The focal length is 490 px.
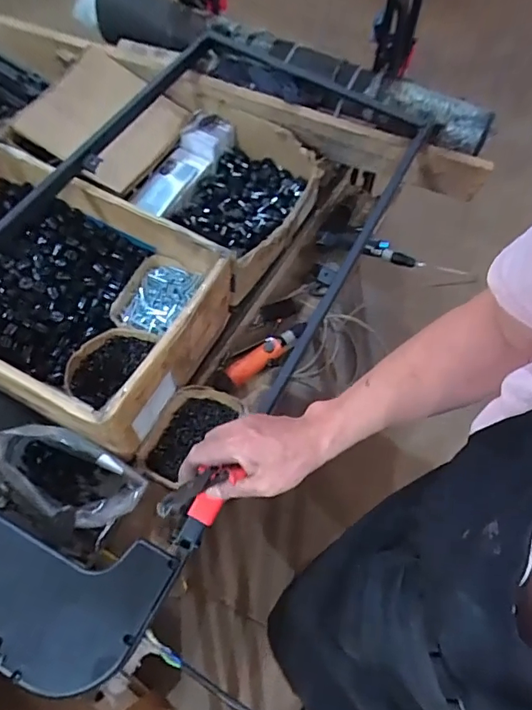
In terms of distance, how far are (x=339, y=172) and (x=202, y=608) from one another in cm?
118.3

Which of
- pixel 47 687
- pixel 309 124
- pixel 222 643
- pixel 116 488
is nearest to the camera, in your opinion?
pixel 47 687

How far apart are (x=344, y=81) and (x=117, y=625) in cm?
102.6

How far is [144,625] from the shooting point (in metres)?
0.52

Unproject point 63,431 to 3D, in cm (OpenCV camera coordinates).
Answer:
(-30.1, 11.3, 73.3)

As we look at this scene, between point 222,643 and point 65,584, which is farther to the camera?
point 222,643

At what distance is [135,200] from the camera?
1.01m

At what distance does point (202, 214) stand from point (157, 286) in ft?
0.70

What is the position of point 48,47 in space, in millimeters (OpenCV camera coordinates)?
(-505, -712, 1142)

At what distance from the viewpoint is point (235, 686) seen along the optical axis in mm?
1233

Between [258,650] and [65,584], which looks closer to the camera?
[65,584]

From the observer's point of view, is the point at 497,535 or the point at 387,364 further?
the point at 387,364

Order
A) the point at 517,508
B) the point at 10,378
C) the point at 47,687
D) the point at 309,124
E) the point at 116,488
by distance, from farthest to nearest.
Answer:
the point at 309,124 > the point at 116,488 > the point at 10,378 > the point at 47,687 > the point at 517,508

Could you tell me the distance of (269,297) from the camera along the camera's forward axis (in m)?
1.03

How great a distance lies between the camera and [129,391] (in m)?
0.67

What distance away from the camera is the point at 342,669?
0.63m

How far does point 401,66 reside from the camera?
100.1 cm

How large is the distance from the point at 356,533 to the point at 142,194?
0.77 meters

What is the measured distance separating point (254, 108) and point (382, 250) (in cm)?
41.0

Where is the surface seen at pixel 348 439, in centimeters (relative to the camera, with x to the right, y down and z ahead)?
(8.7, 8.9, 52.1)

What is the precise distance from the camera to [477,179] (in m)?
1.00

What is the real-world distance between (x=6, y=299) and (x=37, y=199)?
0.19 metres

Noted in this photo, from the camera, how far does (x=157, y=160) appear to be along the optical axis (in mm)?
1039
